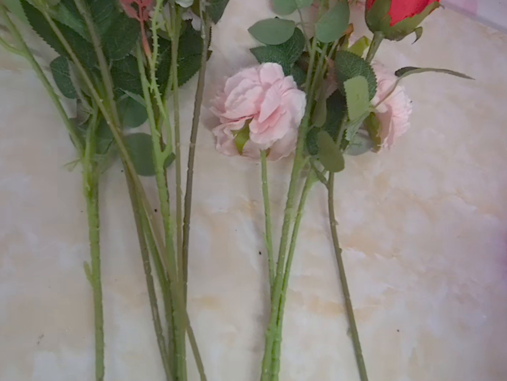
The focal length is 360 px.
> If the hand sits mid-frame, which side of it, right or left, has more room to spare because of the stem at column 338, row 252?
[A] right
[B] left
B
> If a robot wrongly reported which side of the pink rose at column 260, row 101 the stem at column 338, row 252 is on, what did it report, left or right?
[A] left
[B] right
A
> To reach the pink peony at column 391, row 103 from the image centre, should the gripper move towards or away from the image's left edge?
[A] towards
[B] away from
B
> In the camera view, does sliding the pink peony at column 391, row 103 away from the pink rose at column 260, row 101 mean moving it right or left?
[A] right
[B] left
A
